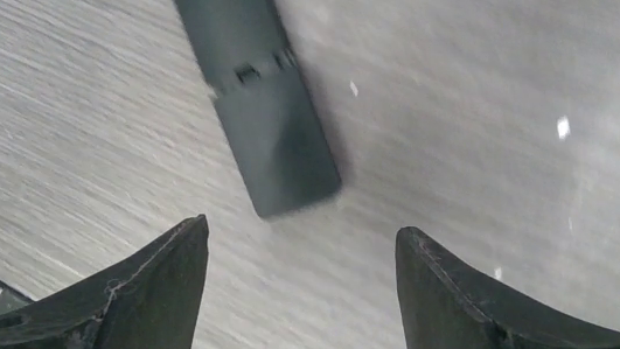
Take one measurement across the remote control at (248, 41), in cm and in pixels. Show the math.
Physical span ~ 3.9 cm
Edges: (197, 61), (283, 28)
Span in the image = sqrt((283 - 197)**2 + (61 - 28)**2) = 92 px
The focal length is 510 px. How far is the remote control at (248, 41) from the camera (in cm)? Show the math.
Distance from the camera = focal length * physical span / span in the image = 510 * 3.9 / 92 = 21.6 cm
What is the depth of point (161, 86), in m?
0.23
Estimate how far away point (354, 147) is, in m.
0.21
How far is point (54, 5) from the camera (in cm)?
23.6
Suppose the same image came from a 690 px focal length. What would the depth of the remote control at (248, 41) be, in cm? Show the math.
Distance from the camera = focal length * physical span / span in the image = 690 * 3.9 / 92 = 29.2 cm
